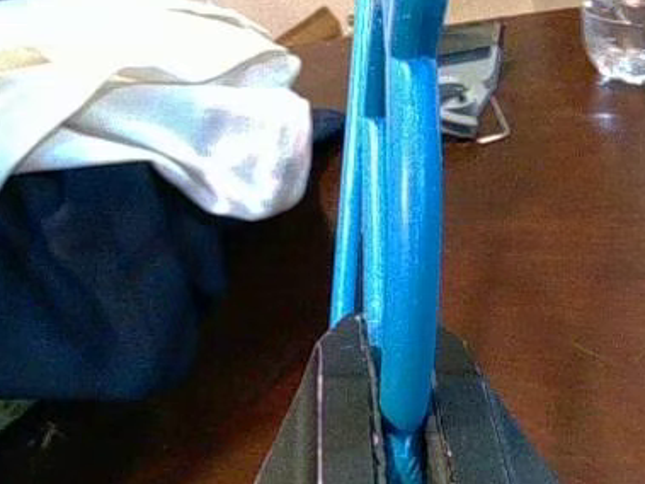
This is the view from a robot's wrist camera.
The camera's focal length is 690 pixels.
If I'm looking through this camera, how far away is the point at (121,256) (centimeters)?
25.3 cm
For this image, determine the depth of the point at (247,164). In centimeters, please.
25.9 cm
Estimate depth: the point at (234,208). In centimeters, please.
26.9 cm
